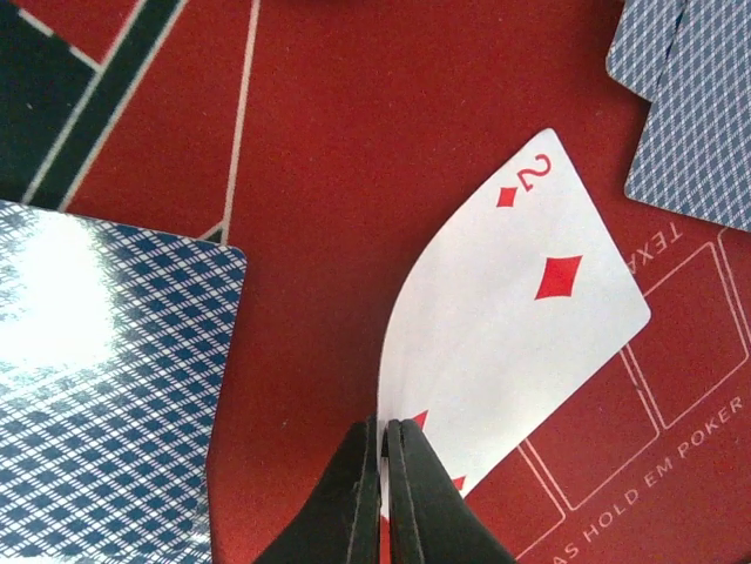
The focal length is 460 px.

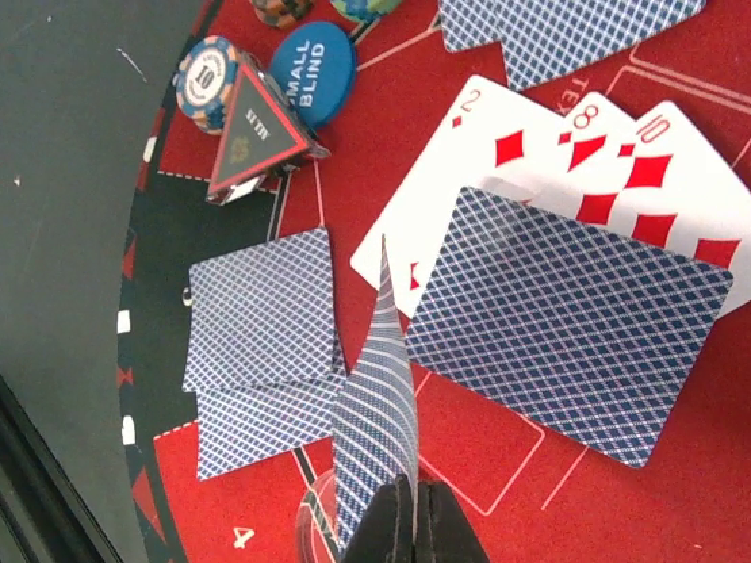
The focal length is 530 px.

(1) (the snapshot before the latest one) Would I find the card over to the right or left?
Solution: Right
